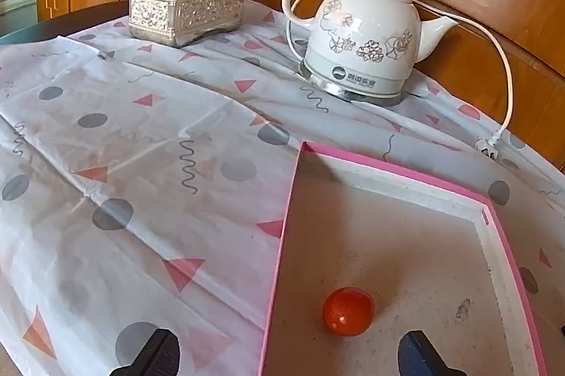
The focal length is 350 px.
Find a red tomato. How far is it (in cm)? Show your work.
Pixel: (348, 311)
Edges: (348, 286), (348, 335)
Span in the image = 335 − 286 = 49 px
Physical span ≈ 2.7 cm
Distance = focal length × physical span ÷ span in the image = 350 × 2.7 ÷ 49 = 19.3 cm
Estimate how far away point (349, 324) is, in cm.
18.3
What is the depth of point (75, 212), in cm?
21.2
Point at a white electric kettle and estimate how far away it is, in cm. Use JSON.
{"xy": [370, 34], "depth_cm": 35.4}
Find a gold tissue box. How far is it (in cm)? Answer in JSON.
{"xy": [173, 9], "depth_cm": 38.9}
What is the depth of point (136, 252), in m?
0.204
